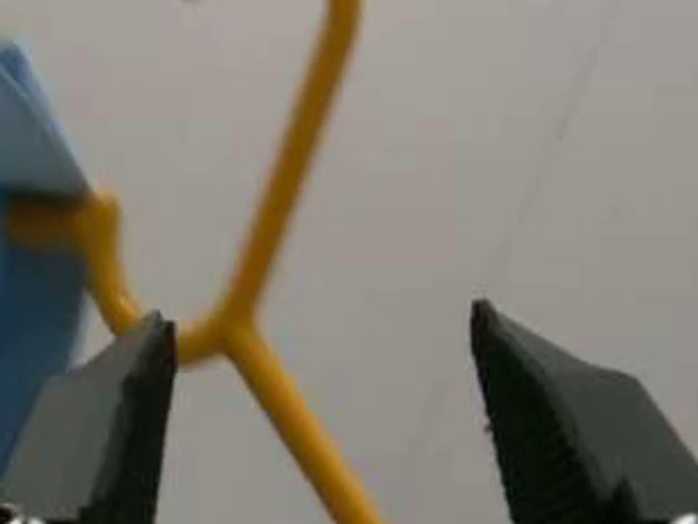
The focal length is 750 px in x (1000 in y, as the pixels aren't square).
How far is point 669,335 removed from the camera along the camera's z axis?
67.8cm

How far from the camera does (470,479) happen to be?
67.8 centimetres

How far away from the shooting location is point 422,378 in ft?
2.367

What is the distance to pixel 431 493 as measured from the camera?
2.239 ft

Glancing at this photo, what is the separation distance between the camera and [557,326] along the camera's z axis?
2.307 feet
